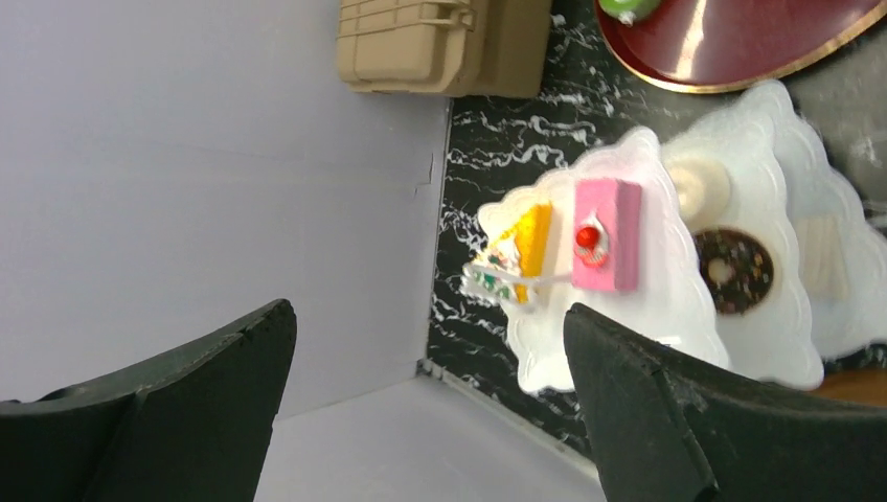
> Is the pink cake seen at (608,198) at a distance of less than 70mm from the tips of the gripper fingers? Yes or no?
No.
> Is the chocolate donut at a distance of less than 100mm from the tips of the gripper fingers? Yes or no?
No.
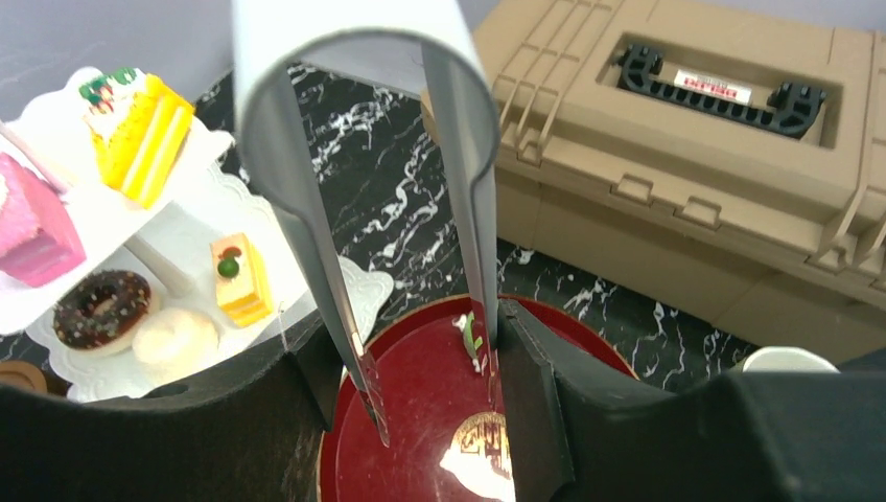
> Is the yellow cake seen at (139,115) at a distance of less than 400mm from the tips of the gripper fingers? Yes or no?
Yes.
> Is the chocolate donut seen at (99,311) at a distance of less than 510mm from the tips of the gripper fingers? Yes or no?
Yes.
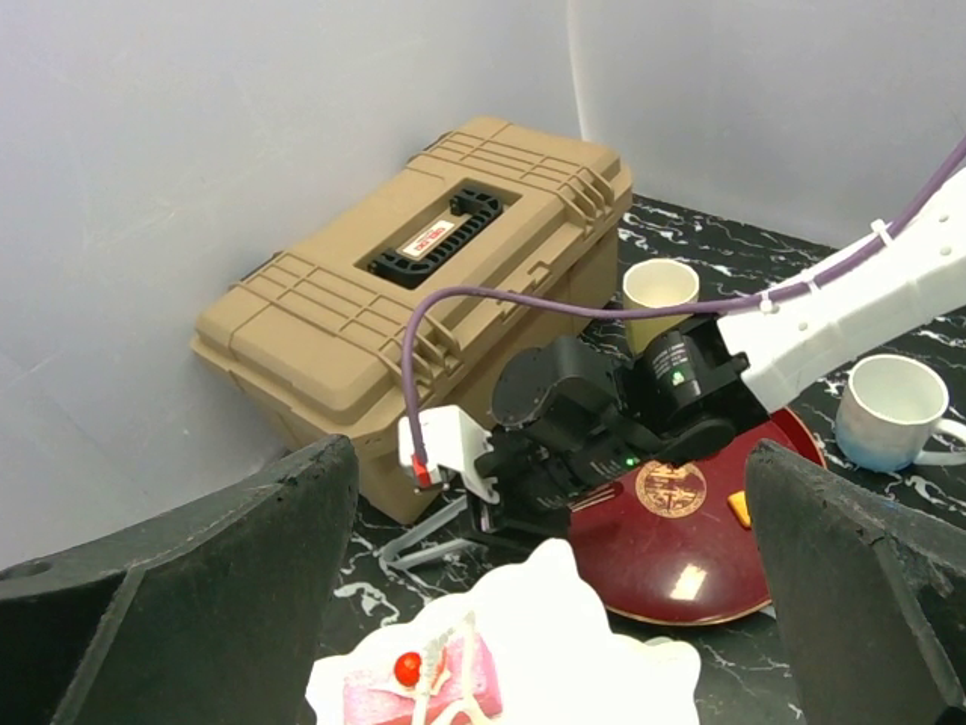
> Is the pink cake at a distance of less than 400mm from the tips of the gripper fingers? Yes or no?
Yes.
